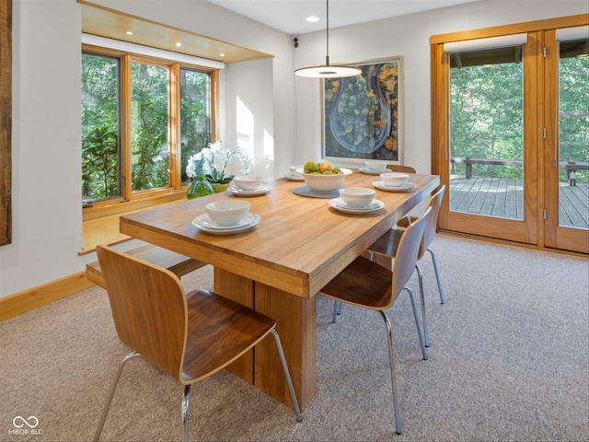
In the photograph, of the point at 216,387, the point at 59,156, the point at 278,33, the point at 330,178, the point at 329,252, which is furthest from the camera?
the point at 278,33

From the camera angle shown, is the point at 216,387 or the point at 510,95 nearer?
the point at 216,387

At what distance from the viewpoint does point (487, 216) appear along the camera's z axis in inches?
152

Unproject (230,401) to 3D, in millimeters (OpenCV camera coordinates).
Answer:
(-277, 784, 1616)

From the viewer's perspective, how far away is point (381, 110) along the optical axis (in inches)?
167

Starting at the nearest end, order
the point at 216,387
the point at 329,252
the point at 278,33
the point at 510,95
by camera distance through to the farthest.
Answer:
the point at 329,252, the point at 216,387, the point at 510,95, the point at 278,33

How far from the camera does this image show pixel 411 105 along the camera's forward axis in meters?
4.06

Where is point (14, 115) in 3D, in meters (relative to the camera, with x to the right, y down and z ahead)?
(-1.66, -0.62, 2.21)

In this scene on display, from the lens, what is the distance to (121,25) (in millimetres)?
3000

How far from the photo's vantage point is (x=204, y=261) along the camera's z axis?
1.30 m

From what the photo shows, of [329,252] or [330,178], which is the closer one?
[329,252]

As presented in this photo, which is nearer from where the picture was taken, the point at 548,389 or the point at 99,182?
the point at 548,389

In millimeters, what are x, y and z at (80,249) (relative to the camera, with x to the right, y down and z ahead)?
(-1543, 202, 2688)

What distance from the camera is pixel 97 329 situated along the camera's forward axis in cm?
220

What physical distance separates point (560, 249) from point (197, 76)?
424 centimetres

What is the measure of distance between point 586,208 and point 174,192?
13.5 ft

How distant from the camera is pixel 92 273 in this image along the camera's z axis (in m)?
2.13

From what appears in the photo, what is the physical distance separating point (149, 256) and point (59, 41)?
156 cm

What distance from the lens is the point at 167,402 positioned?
1605 millimetres

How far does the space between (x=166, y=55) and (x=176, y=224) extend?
2986 millimetres

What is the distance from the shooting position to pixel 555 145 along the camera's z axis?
11.1 feet

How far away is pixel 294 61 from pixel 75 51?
2.78 metres

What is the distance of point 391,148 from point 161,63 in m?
2.68
